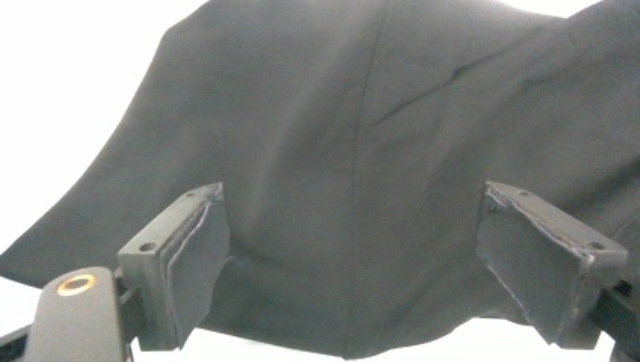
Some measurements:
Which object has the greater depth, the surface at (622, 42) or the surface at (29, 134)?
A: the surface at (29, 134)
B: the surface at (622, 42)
B: the surface at (622, 42)

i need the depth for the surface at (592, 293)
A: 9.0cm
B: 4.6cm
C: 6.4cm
C: 6.4cm

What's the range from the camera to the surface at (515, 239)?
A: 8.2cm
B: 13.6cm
A: 8.2cm

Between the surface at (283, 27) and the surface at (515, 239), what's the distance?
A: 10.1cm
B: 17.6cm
B: 17.6cm

